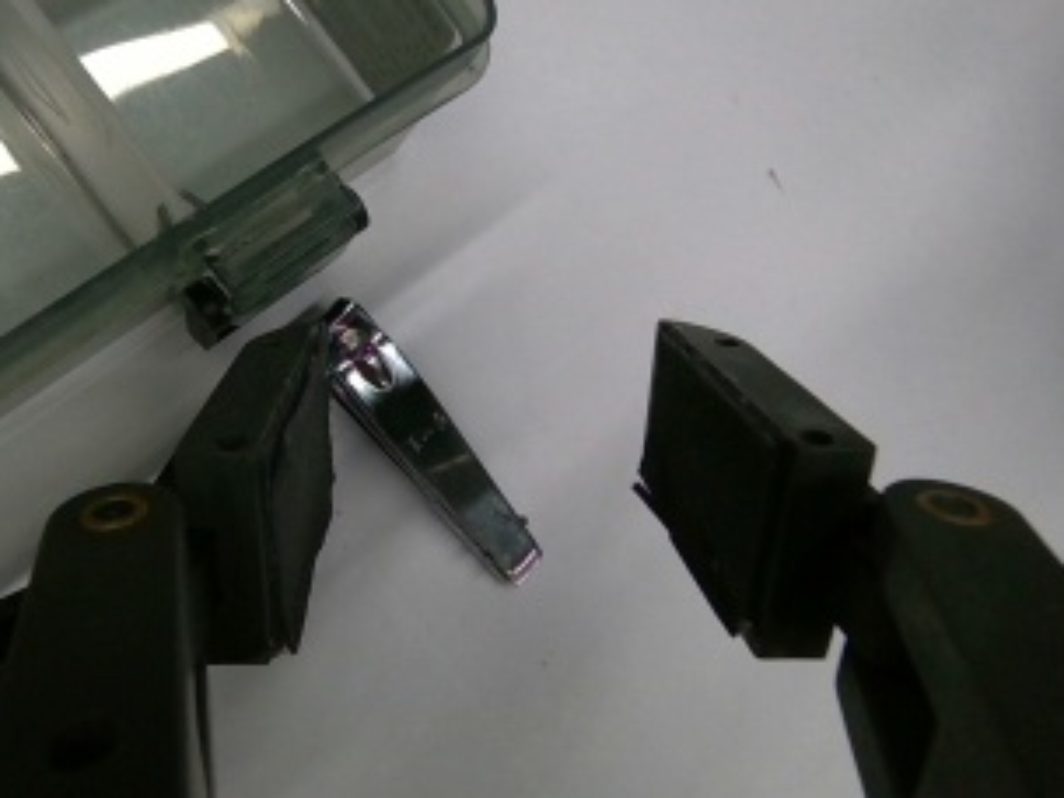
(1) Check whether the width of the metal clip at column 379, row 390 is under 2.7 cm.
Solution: Yes.
